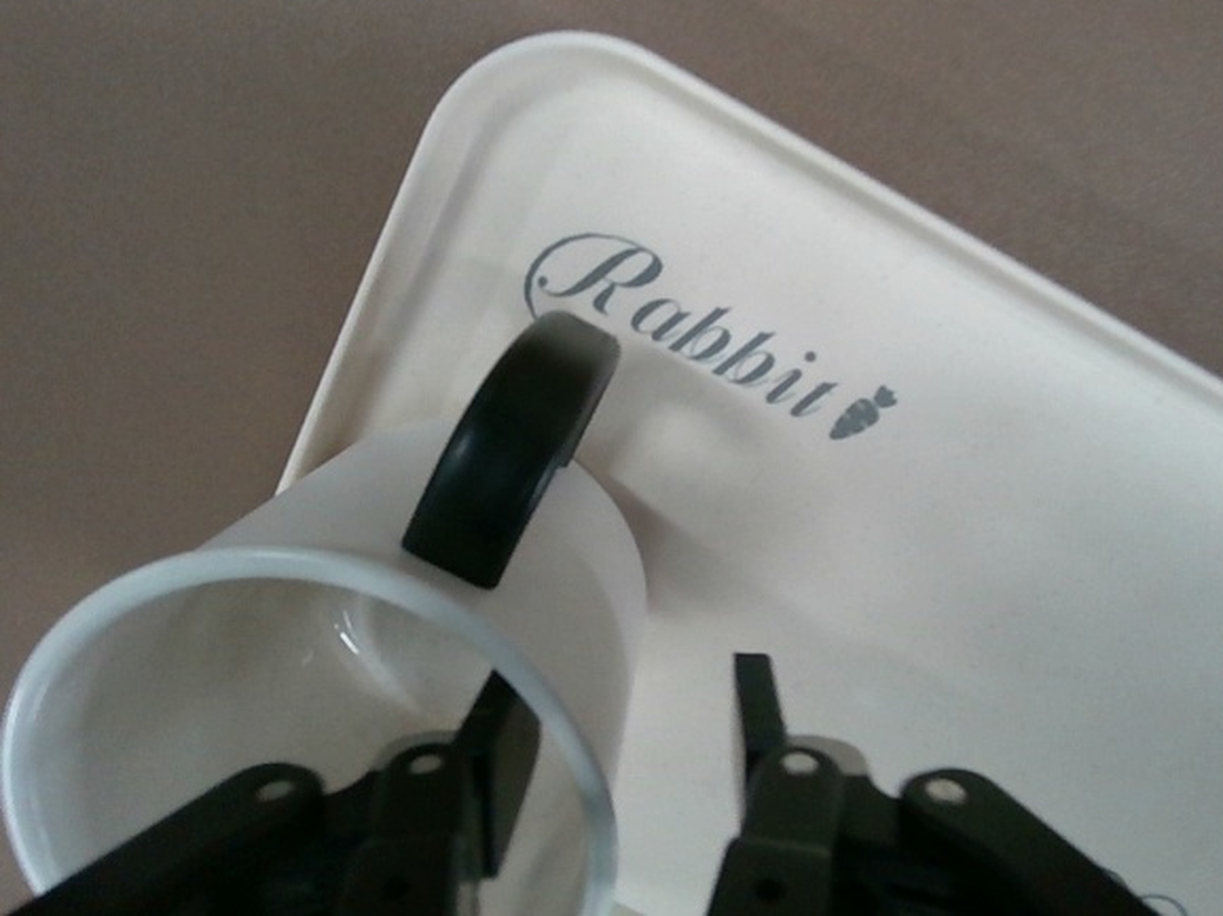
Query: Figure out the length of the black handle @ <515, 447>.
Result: That's around 1.9 inches.
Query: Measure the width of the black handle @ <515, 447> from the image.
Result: The black handle @ <515, 447>: about 0.6 inches.
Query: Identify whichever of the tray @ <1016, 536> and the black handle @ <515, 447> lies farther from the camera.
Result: Looks like the tray.
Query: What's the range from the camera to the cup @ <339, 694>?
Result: 8.0 inches or so.
